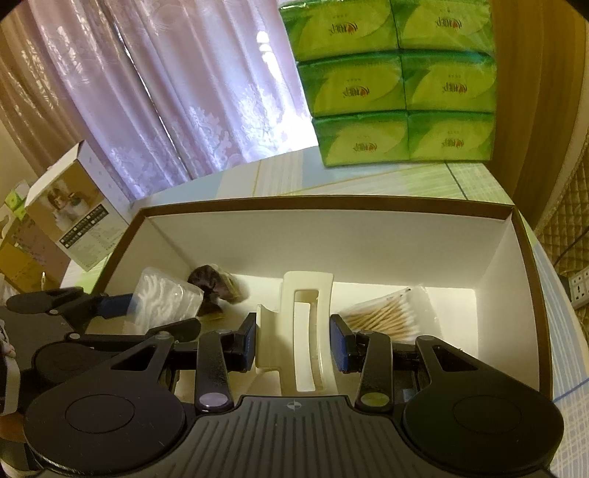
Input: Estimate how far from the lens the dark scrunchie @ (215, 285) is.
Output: 0.283 m
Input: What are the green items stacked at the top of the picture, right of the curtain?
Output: Packs of tissues
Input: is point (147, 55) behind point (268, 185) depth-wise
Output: Yes
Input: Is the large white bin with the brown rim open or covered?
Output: Open
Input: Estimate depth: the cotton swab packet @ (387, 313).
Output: 0.234 m
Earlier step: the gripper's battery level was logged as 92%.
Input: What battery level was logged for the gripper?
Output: 92%
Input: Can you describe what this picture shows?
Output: A black gripper holds a cream-coloured plastic object over an open white bin with a brown rim, which has a few small items inside and stands on a table near a stack of green packs and a light purple curtain.
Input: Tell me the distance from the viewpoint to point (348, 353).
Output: 0.098 m
